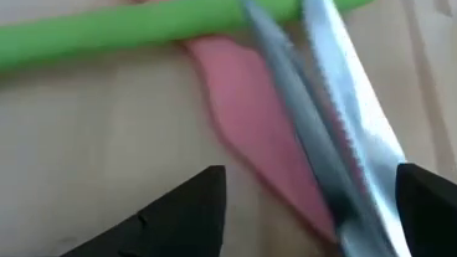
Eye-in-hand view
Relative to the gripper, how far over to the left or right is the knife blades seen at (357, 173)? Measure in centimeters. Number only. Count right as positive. 1.3
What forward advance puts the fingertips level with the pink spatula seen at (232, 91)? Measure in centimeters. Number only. 1.8
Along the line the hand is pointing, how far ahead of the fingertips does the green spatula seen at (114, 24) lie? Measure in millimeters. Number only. 6
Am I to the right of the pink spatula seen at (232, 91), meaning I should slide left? yes
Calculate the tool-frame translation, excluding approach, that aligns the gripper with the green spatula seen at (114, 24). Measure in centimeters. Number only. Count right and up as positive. (-5.2, 4.2)
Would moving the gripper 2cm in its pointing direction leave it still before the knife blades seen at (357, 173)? no
